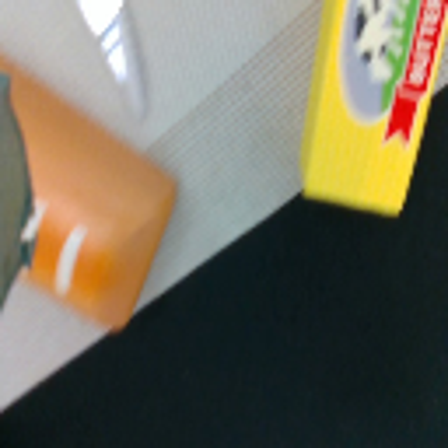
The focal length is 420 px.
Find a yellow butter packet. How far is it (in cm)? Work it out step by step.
Location: (376, 61)
Edges: (313, 92), (424, 109)
Span in pixels = sqrt((424 - 313)^2 + (109 - 92)^2) = 112 px
Physical span: about 3.3 cm
Distance = focal length * physical span / span in pixels = 420 * 3.3 / 112 = 12.4 cm
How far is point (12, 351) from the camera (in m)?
0.18
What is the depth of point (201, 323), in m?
0.18
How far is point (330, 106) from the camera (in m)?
0.13
